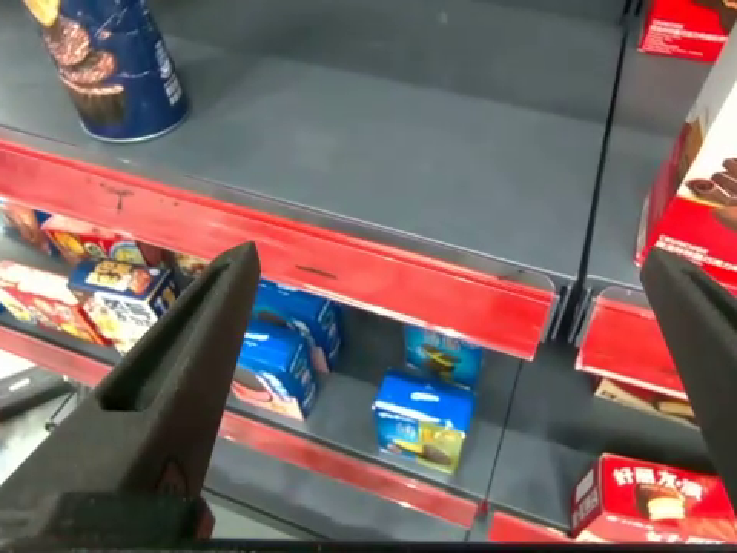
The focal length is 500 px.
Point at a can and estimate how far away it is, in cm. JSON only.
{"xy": [102, 37], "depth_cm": 26.4}
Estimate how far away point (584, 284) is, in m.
0.26
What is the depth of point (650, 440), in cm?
61.7
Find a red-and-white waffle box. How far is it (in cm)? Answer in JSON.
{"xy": [641, 501], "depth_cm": 47.2}
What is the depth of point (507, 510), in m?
0.57
